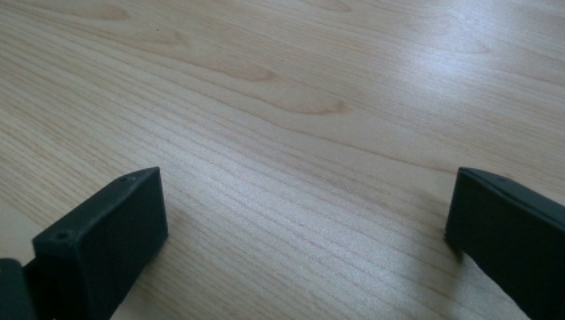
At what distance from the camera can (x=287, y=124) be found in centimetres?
11.7

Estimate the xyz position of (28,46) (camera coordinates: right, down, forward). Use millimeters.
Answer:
(-120, -55, 136)

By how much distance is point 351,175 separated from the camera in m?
0.107

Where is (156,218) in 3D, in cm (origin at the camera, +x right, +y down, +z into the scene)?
(-3.5, 1.6, 8.1)

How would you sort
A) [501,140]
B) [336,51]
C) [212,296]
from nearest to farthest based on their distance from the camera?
[212,296] → [501,140] → [336,51]

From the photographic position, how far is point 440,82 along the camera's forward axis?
0.415 feet

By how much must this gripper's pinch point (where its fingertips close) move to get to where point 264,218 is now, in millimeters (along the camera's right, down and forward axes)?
(-15, 11, -12)

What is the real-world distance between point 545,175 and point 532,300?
0.221ft

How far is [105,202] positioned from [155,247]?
2.5 cm

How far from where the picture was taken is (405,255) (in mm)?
95

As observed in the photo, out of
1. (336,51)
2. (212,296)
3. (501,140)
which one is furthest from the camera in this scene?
(336,51)

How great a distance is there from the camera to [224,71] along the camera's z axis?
129 millimetres

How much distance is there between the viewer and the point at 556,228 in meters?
0.057

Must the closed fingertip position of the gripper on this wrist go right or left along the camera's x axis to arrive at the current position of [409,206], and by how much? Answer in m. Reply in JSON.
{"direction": "right", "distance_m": 0.036}

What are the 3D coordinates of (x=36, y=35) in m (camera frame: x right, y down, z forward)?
(-0.119, -0.061, 0.140)

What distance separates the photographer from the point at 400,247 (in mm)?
96

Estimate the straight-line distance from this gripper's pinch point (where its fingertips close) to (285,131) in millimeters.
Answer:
21

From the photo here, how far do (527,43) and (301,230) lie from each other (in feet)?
0.462

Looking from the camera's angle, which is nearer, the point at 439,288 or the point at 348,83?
the point at 439,288

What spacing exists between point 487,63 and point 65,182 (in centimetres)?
18.3

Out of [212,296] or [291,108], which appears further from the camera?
[291,108]

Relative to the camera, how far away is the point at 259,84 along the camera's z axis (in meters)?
0.126

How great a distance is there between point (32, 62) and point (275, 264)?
143mm

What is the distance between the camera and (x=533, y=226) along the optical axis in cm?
6.1

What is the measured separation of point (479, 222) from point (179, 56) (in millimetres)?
131

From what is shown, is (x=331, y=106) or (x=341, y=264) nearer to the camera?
(x=341, y=264)

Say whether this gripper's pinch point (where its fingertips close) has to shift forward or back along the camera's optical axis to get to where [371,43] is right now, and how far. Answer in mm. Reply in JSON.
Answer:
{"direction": "forward", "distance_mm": 24}
